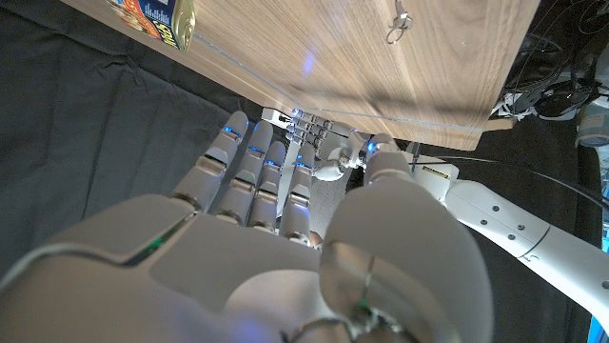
[request] Okay, the spot at pixel (476, 76) versus the spot at pixel (238, 67): which one's closer to the camera?
[reply] The spot at pixel (476, 76)
[request] What's the range from the camera to the spot at pixel (528, 313)?
[reply] 126.8 centimetres
[request] Camera distance of the spot at pixel (107, 151)?
[reply] 57.9 centimetres
